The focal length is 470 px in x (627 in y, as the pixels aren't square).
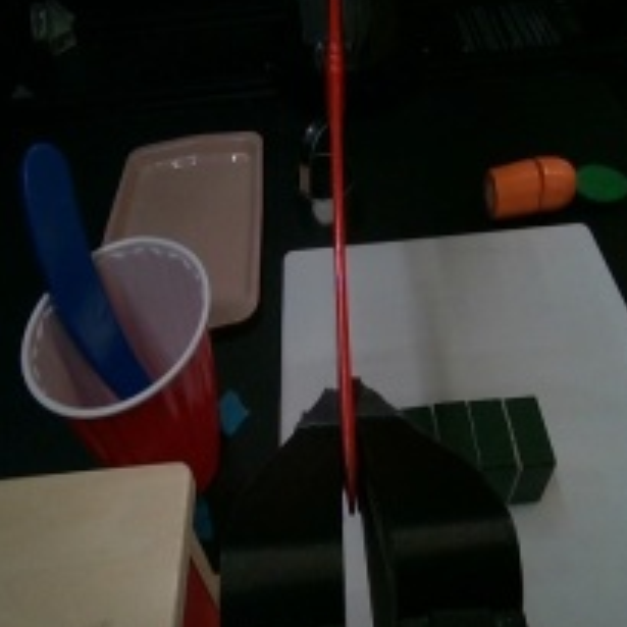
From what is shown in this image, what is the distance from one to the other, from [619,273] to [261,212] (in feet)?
1.01

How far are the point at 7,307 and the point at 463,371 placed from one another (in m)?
0.39

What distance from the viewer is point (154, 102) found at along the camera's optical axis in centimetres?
57.8

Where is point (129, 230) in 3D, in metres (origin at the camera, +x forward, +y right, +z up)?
(0.453, -0.173, 0.058)

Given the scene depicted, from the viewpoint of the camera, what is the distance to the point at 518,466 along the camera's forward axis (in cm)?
25.3

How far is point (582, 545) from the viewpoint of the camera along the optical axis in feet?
0.85

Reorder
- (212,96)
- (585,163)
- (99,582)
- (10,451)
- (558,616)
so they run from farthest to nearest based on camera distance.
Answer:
(212,96) > (585,163) > (10,451) > (558,616) > (99,582)

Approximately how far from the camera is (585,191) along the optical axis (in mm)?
415

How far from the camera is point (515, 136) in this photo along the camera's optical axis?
0.48 metres

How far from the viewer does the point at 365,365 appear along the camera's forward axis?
343 mm

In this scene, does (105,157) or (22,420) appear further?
(105,157)

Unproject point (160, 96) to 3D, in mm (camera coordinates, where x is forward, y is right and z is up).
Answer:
(575, -183, 195)

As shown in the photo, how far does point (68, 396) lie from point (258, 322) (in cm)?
15.3

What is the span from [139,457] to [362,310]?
0.619 ft

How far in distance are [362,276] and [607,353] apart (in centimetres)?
18.7

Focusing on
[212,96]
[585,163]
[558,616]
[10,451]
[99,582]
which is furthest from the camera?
[212,96]

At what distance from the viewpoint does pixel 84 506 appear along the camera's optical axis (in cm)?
18.4

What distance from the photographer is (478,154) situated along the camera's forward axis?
0.47 meters

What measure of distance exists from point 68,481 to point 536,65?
57.7 cm

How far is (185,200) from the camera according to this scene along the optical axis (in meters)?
0.47

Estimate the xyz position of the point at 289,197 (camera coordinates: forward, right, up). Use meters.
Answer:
(0.460, -0.023, 0.084)

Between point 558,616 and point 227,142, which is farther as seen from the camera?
point 227,142

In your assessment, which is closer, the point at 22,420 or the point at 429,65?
the point at 22,420
